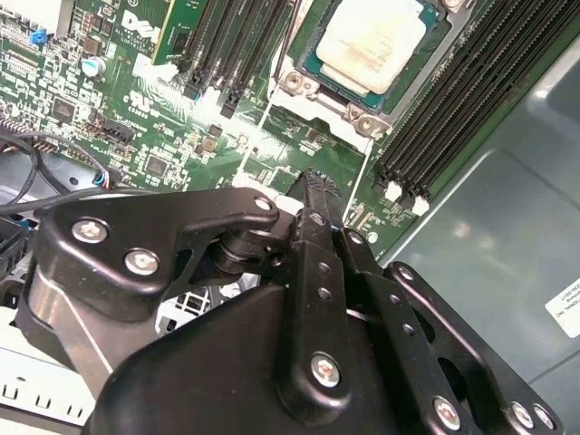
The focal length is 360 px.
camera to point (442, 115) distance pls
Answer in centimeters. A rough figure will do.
20

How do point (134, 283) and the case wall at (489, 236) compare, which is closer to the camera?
point (134, 283)

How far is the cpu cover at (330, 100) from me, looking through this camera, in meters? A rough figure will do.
0.19

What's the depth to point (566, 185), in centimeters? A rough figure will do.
15

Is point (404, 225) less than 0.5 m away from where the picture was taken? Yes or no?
Yes.

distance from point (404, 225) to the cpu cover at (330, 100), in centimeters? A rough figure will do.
10

